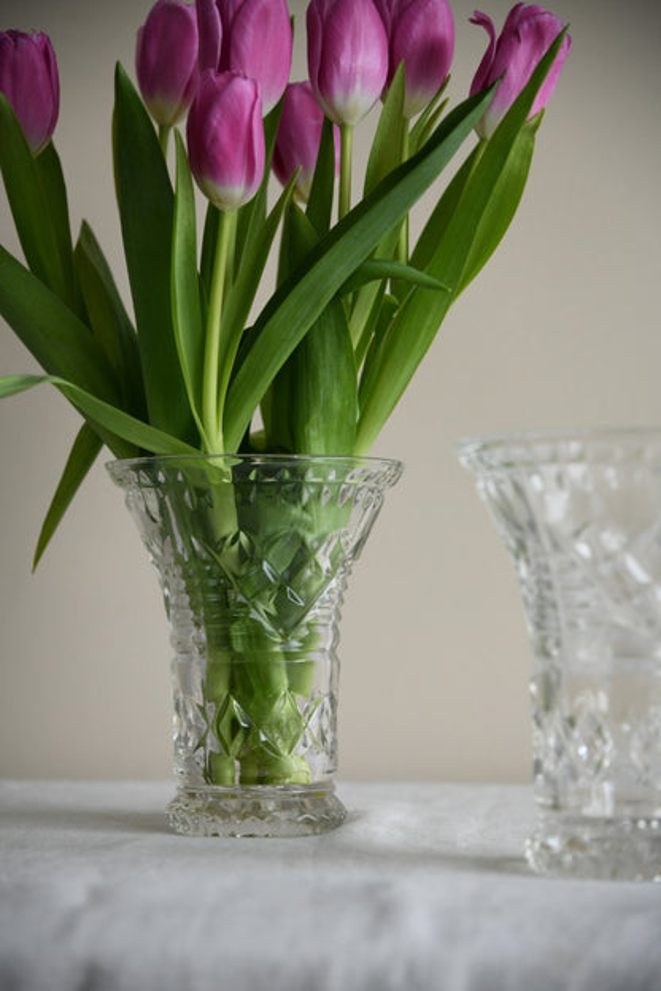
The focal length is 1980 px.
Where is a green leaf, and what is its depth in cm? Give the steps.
Pixel: (452, 258)
Opposite edges: (356, 451), (563, 32)
Size in pixels = √((563 - 356)² + (451 - 32)²) = 467 px
Real size ≈ 20.1 cm
Distance from the camera = focal length × real size / size in pixels = 1980 × 20.1 / 467 = 85.2 cm
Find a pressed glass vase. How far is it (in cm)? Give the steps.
Pixel: (255, 628)
Opposite edges: (255, 456), (255, 834)
Size in pixels = 834 - 456 = 378 px
Real size ≈ 15.6 cm
Distance from the camera = focal length × real size / size in pixels = 1980 × 15.6 / 378 = 81.7 cm
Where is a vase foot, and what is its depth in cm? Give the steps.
Pixel: (256, 810)
Opposite edges: (169, 812), (345, 809)
Size in pixels = √((345 - 169)² + (812 - 809)²) = 176 px
Real size ≈ 7.2 cm
Distance from the camera = focal length × real size / size in pixels = 1980 × 7.2 / 176 = 81.0 cm
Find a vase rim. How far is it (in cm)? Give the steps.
Pixel: (264, 461)
Opposite edges: (108, 461), (401, 464)
Size in pixels = √((401 - 108)² + (464 - 461)²) = 293 px
Real size ≈ 12.0 cm
Distance from the camera = focal length × real size / size in pixels = 1980 × 12.0 / 293 = 81.1 cm
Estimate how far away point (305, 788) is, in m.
0.817
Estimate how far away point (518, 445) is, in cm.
70.1
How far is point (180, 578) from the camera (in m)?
0.821
